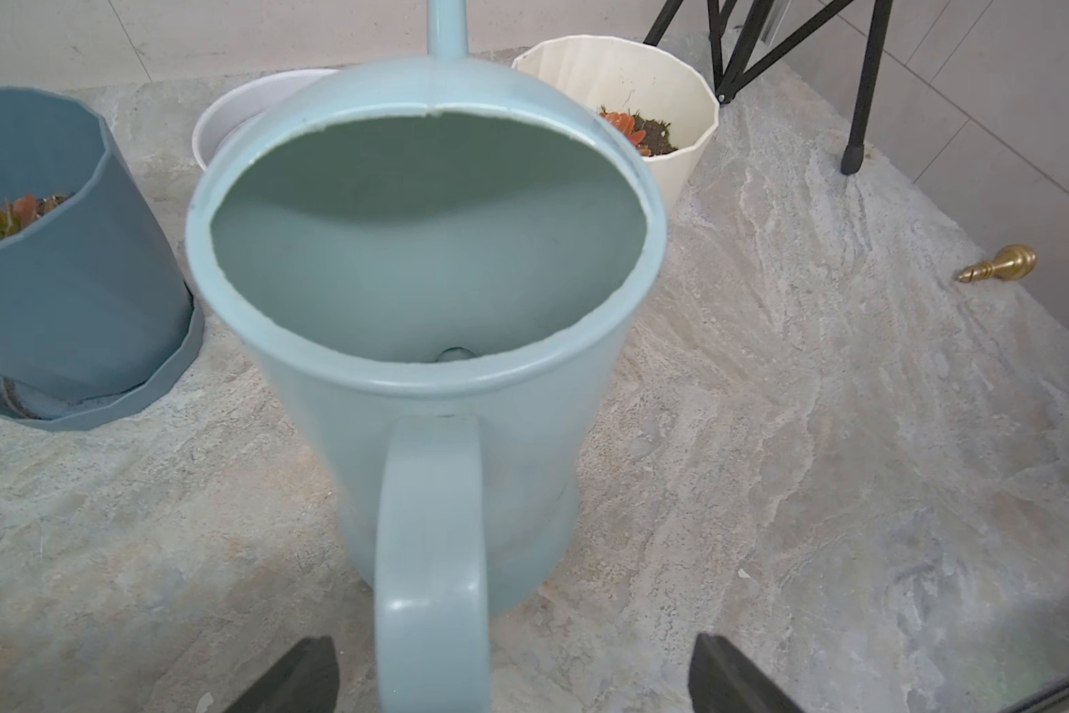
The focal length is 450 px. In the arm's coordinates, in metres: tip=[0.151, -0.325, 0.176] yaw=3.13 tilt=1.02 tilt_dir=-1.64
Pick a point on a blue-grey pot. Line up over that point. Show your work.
Blue-grey pot: pixel (60, 308)
Where the gripper would land: (487, 674)
Error right in the image: about -0.220 m
Error up in the image: about 0.147 m
Image right, in the arm's axes = (cos(yaw), sin(yaw)) = (cos(3.13), sin(3.13)) = (-1.000, 0.012)
Image up, in the arm's axes = (-sin(yaw), cos(yaw)) = (-0.012, -1.000)
Move = error right * image right + error up * image up = -0.220 * (-1.000, 0.012) + 0.147 * (-0.012, -1.000) = (0.218, -0.150) m
Goal = tip + move = (0.151, -0.325) + (0.218, -0.150) = (0.369, -0.475) m
Length of the move = sqrt(0.218^2 + (-0.150)^2) = 0.265 m
Lined up to begin with (within 0.02 m)? 0.265 >= 0.02, so no
